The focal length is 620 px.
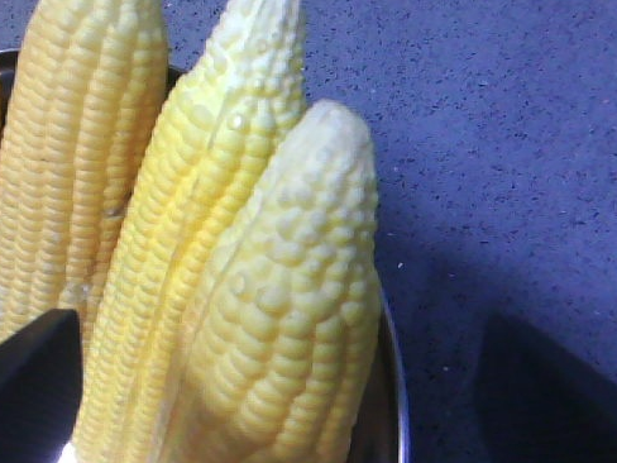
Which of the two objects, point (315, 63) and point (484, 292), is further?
point (315, 63)

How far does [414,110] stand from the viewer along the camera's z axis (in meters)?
0.347

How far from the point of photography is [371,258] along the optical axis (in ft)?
0.417

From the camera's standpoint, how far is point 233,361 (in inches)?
5.03

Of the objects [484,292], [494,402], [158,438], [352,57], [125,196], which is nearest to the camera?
[494,402]

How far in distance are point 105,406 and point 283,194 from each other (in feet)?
0.377

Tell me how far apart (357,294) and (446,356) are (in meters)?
0.189

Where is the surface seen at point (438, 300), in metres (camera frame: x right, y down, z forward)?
(0.063, 0.033, 0.310)

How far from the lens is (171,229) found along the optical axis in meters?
0.161

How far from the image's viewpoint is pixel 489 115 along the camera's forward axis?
34.4 cm

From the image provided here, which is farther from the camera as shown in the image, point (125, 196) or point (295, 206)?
point (125, 196)

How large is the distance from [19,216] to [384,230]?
186 mm

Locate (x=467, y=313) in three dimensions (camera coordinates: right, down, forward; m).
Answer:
(0.076, 0.039, 0.307)

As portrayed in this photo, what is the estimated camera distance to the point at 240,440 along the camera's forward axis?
136 mm

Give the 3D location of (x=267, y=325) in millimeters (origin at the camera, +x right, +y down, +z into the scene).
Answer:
(-8, 18, 122)

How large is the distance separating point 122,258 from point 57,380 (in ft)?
0.252

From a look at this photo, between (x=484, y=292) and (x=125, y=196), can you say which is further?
(x=484, y=292)

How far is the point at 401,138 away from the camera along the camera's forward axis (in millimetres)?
342

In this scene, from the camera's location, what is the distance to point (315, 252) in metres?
0.118

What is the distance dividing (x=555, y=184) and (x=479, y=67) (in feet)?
0.258

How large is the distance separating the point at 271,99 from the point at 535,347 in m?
0.083

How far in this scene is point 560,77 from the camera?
350 millimetres

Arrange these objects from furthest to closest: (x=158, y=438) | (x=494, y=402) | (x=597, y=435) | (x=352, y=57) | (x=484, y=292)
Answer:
1. (x=352, y=57)
2. (x=484, y=292)
3. (x=158, y=438)
4. (x=494, y=402)
5. (x=597, y=435)
